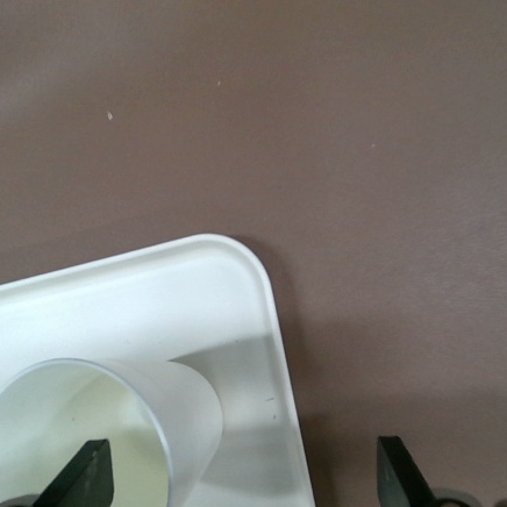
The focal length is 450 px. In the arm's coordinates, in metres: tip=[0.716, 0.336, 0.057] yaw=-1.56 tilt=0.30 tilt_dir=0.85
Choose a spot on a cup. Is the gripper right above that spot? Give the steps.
Cup: pixel (158, 412)
Going straight down, the gripper lands at: (277, 412)
Offset right in the picture ≈ -0.025 m
Offset up in the picture ≈ 0.014 m
Picture right, in the arm's axes = (cos(yaw), sin(yaw)) = (cos(-1.56), sin(-1.56)) = (0.011, -1.000)
Picture up, in the arm's axes = (-sin(yaw), cos(yaw)) = (1.000, 0.011)
Move = offset right × picture right + offset up × picture up = -0.025 × (0.011, -1.000) + 0.014 × (1.000, 0.011) = (0.014, 0.025) m
Goal = tip + move = (0.716, 0.336) + (0.014, 0.025) = (0.730, 0.361) m
Length of the move = √(0.014² + 0.025²) = 0.029 m
Lined up (within 0.02 m)? 0.029 ≥ 0.02, so no
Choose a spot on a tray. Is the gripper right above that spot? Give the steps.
Tray: pixel (190, 301)
Going straight down, the gripper lands at: (277, 412)
Offset right in the picture ≈ -0.044 m
Offset up in the picture ≈ 0.055 m
Picture right, in the arm's axes = (cos(yaw), sin(yaw)) = (cos(-1.56), sin(-1.56)) = (0.011, -1.000)
Picture up, in the arm's axes = (-sin(yaw), cos(yaw)) = (1.000, 0.011)
Move = offset right × picture right + offset up × picture up = -0.044 × (0.011, -1.000) + 0.055 × (1.000, 0.011) = (0.055, 0.045) m
Goal = tip + move = (0.716, 0.336) + (0.055, 0.045) = (0.771, 0.381) m
Length of the move = √(0.055² + 0.045²) = 0.071 m
Lined up (within 0.02 m)? 0.071 ≥ 0.02, so no
